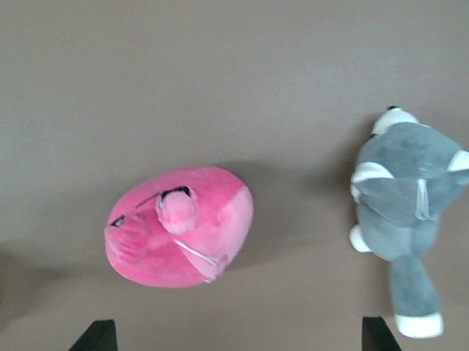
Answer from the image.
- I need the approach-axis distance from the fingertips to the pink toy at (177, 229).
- The pink toy at (177, 229) is 246 mm ahead.
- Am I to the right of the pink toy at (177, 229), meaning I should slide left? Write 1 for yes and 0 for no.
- 1
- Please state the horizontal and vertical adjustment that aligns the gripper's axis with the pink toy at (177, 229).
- It's 76 mm left and 23 mm down in the gripper's frame.
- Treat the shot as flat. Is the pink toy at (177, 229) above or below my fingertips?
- In the shot, the pink toy at (177, 229) is above the fingertips.
